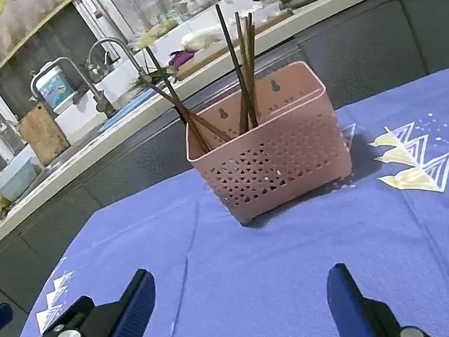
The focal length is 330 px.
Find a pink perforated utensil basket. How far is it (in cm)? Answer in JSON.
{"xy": [294, 152], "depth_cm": 34.4}
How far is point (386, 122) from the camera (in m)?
0.398
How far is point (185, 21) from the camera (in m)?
1.236
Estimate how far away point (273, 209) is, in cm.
38.8
